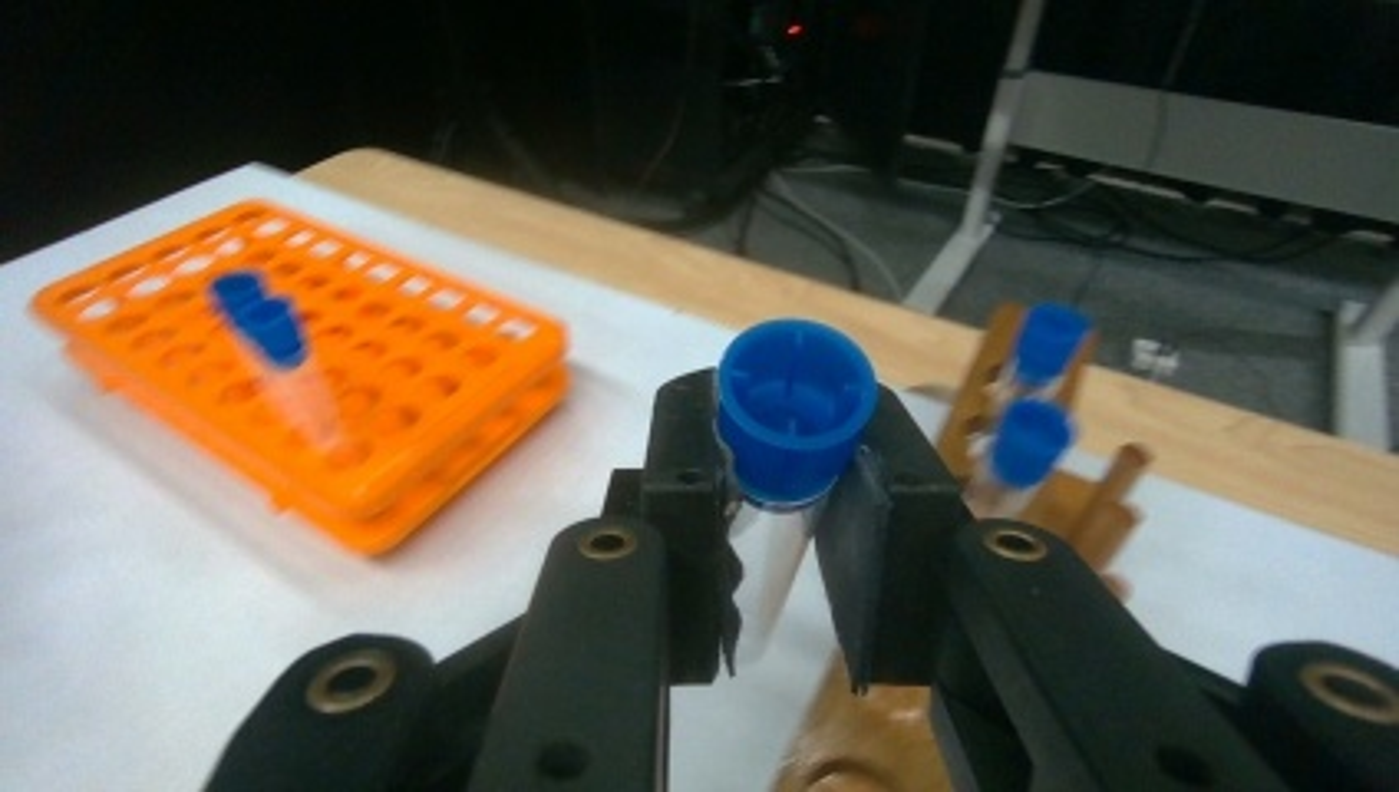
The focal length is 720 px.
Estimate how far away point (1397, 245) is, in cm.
165.7
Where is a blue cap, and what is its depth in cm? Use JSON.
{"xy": [800, 391], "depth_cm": 9.0}
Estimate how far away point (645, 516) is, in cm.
7.6
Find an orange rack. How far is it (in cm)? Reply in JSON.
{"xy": [440, 358], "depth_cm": 30.4}
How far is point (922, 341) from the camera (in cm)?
42.4
